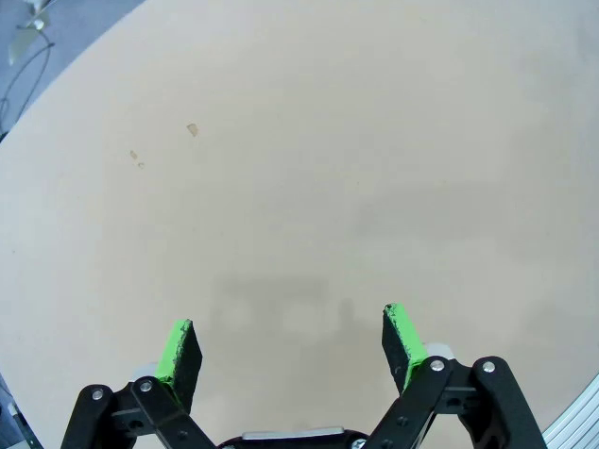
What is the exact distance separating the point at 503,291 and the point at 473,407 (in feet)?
0.594

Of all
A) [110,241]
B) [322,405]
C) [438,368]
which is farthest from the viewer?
[110,241]

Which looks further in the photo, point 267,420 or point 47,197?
point 47,197

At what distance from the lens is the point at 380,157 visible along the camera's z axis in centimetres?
25.6

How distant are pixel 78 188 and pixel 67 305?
0.114m

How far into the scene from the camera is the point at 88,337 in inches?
10.46

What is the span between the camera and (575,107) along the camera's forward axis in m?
0.241

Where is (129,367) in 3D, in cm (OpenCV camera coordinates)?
(-15.0, 12.6, 25.8)

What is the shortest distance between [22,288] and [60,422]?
153 millimetres

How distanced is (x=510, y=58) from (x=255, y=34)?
24.1 cm

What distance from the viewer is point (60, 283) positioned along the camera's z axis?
0.901 feet

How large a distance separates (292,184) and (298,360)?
0.135 m

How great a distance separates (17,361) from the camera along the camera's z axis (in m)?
0.272

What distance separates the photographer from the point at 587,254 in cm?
22.7

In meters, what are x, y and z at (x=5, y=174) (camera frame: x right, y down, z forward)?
(-0.356, -0.063, 0.301)

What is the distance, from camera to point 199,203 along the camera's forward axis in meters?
0.267

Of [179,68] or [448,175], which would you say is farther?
[179,68]

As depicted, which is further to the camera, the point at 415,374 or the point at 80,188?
the point at 80,188

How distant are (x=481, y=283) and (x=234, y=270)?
0.192 meters

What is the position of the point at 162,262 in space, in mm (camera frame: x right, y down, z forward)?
(-112, 31, 265)

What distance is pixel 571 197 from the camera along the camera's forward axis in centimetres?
23.4

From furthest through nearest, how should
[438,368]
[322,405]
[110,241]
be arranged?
[110,241]
[322,405]
[438,368]

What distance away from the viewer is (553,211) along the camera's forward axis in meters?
0.235
